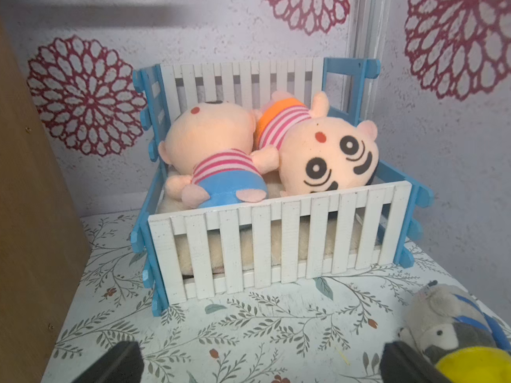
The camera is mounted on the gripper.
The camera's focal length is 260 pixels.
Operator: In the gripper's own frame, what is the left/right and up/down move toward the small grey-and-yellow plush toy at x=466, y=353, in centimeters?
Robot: The alignment correction needed for the small grey-and-yellow plush toy at x=466, y=353 in the gripper frame is 14.0 cm to the right and 7.4 cm down.
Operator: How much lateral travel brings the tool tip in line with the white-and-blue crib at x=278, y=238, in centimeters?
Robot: For the white-and-blue crib at x=278, y=238: 1.7 cm to the right.
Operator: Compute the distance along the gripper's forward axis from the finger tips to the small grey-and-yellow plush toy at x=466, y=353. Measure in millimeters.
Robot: I'd say 59 mm.
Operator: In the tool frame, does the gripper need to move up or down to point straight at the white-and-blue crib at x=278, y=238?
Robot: In the gripper frame, pointing straight at the white-and-blue crib at x=278, y=238 requires the gripper to move down.
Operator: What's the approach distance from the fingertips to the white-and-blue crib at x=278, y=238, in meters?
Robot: 0.177 m along the approach axis.
